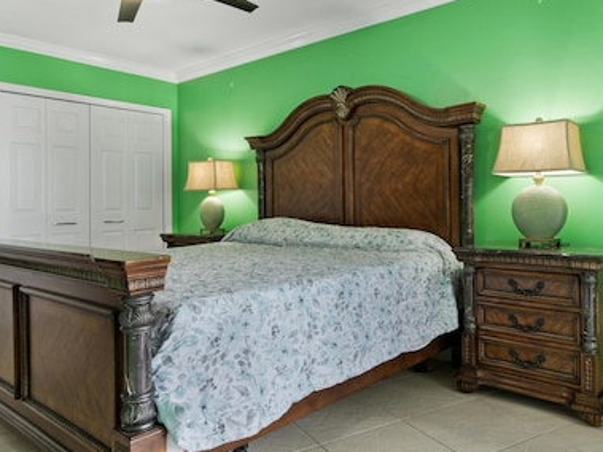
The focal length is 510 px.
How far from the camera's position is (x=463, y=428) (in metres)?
2.26

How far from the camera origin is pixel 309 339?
6.41 ft

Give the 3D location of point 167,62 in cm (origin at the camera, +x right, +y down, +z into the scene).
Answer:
(-127, -157, 499)

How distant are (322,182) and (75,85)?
246cm

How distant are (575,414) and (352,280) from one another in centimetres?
128

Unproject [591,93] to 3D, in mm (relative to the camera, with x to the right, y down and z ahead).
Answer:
(1567, -717, 2641)

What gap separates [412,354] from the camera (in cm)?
261

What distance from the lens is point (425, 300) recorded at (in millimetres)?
2579

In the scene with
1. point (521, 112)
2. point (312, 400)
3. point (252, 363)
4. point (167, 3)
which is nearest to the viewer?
point (252, 363)

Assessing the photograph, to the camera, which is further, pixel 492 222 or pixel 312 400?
pixel 492 222

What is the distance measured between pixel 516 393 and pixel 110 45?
4087 mm

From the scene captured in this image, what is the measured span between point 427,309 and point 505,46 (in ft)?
5.43

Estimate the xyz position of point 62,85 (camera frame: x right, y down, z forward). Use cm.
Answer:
(-206, -123, 457)

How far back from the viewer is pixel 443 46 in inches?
129

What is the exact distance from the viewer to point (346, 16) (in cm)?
374

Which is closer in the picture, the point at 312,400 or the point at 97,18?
the point at 312,400

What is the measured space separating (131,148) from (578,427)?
434cm

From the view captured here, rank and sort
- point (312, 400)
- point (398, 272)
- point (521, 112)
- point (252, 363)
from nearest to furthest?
point (252, 363), point (312, 400), point (398, 272), point (521, 112)

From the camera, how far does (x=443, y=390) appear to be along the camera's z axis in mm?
2742

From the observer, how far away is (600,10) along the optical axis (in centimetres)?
260

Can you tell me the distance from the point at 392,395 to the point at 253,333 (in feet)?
4.21

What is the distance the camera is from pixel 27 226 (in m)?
4.41

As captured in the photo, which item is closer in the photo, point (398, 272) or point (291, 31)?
point (398, 272)
